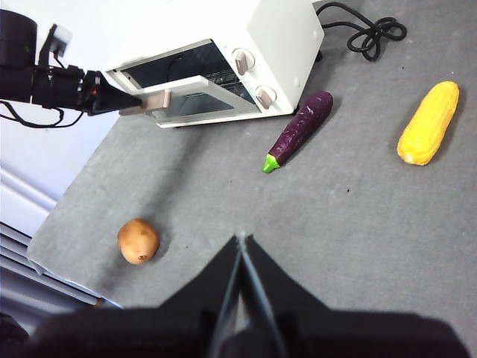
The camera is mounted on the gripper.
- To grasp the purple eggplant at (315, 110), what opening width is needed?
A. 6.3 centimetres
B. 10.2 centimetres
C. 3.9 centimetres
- C. 3.9 centimetres
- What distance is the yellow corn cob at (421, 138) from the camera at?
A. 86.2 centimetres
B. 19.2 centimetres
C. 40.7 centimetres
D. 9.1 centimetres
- C. 40.7 centimetres
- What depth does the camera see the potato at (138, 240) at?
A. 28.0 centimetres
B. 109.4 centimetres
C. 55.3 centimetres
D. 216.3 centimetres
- C. 55.3 centimetres
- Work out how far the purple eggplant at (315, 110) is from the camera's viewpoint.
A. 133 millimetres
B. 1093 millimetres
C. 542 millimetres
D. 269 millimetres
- C. 542 millimetres
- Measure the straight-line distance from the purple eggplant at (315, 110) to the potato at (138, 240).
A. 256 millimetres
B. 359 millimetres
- B. 359 millimetres
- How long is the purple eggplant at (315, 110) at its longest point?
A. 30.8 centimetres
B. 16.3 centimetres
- B. 16.3 centimetres
